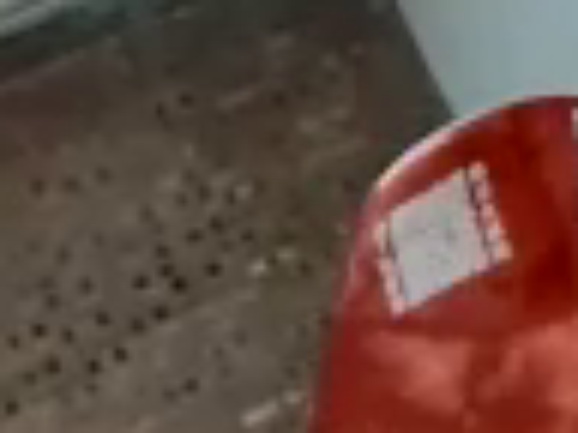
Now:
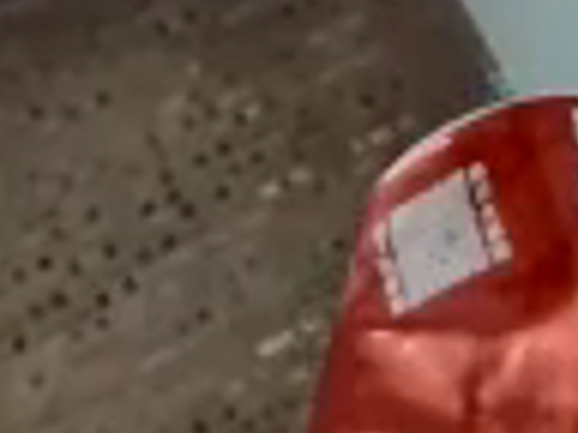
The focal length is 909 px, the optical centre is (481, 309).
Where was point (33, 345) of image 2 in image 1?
[24, 409]
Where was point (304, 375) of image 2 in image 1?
out of view
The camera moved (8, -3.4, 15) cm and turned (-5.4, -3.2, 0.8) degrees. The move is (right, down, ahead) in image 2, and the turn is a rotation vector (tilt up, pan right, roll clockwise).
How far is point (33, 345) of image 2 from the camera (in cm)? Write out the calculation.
Same point in image 1: (24, 409)
Lens distortion: too large to triangulate
Estimated depth ~ 237.8 cm
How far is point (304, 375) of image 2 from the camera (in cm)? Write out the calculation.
Same point in image 1: out of view, so can't triangulate
Estimated depth ~ 252.1 cm
